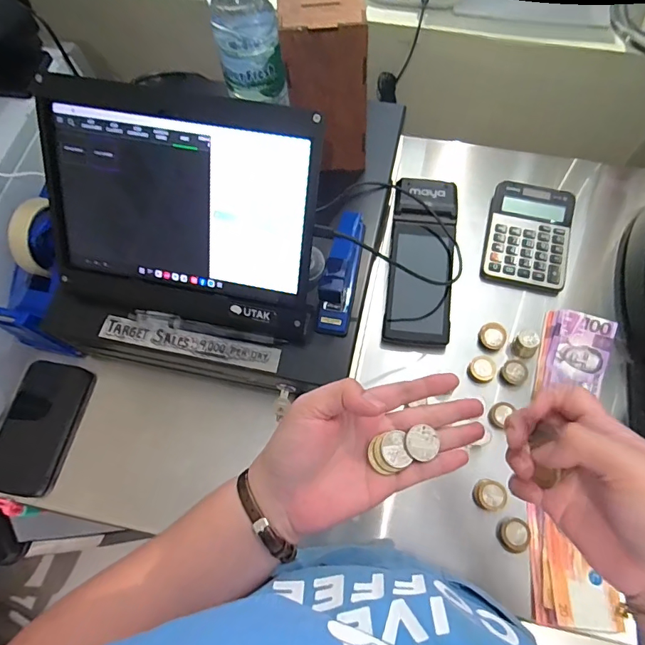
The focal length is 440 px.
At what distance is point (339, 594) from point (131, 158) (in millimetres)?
395

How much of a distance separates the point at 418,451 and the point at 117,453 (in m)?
0.42

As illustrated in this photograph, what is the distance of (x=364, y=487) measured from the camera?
0.29 m

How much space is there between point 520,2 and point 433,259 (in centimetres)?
38.6

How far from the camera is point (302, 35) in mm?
382

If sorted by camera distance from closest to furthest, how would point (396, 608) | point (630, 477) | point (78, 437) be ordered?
point (630, 477) < point (396, 608) < point (78, 437)

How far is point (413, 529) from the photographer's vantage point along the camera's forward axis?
0.67 meters

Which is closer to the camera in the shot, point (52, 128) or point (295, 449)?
point (295, 449)

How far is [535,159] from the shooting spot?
0.99 m

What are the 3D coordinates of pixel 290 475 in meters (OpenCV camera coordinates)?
(-0.020, 0.095, 0.277)

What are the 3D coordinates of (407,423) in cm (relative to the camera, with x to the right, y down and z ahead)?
(6.0, 7.1, 30.9)

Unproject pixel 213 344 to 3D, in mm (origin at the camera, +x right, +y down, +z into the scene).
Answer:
(-110, 23, 461)

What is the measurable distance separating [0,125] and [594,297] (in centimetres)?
97.6

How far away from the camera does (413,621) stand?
0.23 meters

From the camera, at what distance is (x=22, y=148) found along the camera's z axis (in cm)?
55.9

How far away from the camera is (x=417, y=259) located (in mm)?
566

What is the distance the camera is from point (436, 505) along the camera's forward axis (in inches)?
26.56

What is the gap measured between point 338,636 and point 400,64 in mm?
713

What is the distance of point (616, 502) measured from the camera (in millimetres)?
221

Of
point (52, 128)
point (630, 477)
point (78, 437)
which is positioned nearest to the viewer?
point (630, 477)

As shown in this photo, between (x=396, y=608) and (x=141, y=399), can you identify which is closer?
(x=396, y=608)

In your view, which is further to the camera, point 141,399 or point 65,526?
point 65,526

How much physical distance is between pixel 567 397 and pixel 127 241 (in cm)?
40.9
